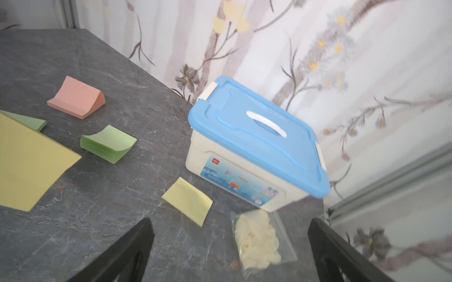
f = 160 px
Q1. Forward gap along the approach axis between gripper tips and the pale yellow page located at x=186, y=198? Roughly is fine.
A1. About 22 centimetres

Q2. State the lateral offset of the pale yellow page located at x=186, y=198 with respect to the gripper tips. Roughly is fine.
A2. 11 centimetres to the left

